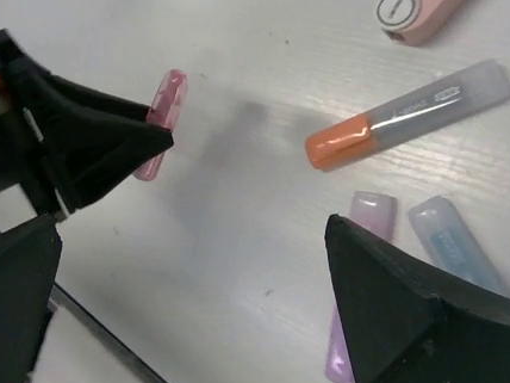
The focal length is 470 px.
Input: Guess how far the pink highlighter near x=170, y=93 is from the lens. No need to be exact. Answer in a sentence.
Output: The distance from the camera to the pink highlighter near x=170, y=93 is 330 millimetres.
Input: How much distance lies between the orange highlighter near x=478, y=87 and the purple highlighter near x=372, y=211, point to point? No need to be exact. Answer in a sentence.
Output: A string stretched from the orange highlighter near x=478, y=87 to the purple highlighter near x=372, y=211 would measure 90 millimetres.
Input: How far back from the lens is the purple highlighter near x=372, y=211? No need to be exact. Tell me briefly.
Output: The depth of the purple highlighter near x=372, y=211 is 281 millimetres.
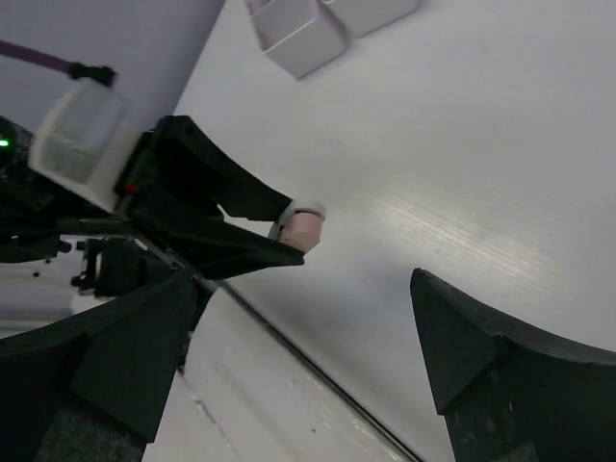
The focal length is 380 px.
Input: Guess how far the pinkish eraser is from the lens. No need to be exact. Answer in a sentence.
Output: The distance from the camera to the pinkish eraser is 258 millimetres.
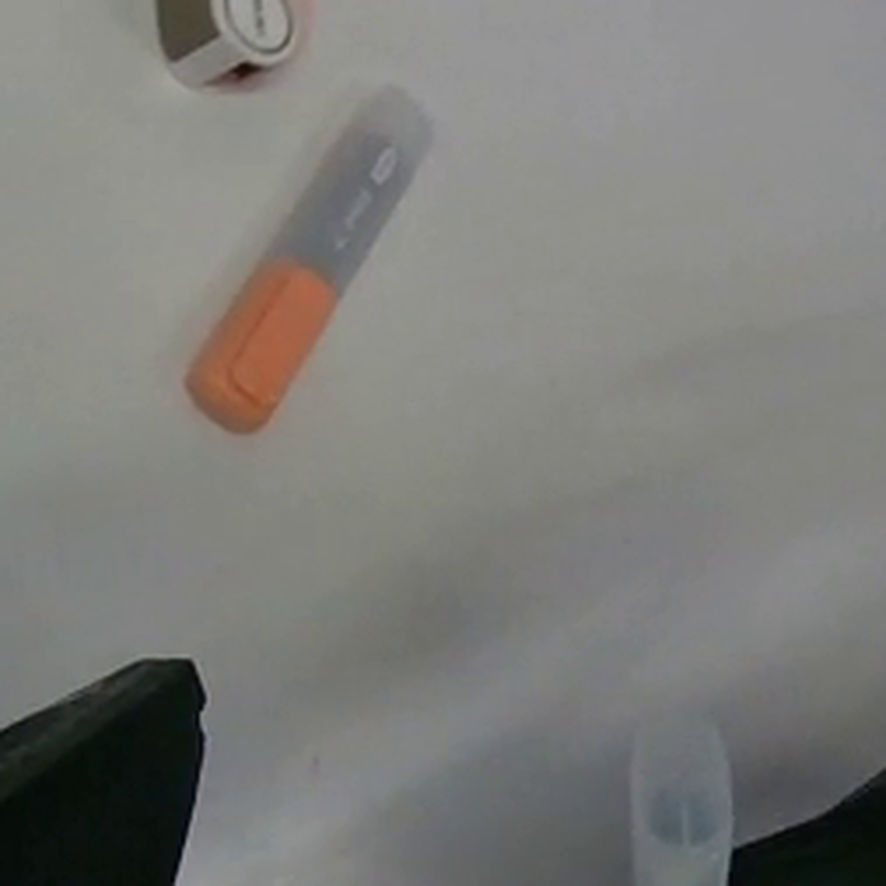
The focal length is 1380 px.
Input: Guess how far the orange highlighter is from the lens. No need to be exact. Answer in a sentence.
Output: The distance from the camera to the orange highlighter is 355 millimetres.
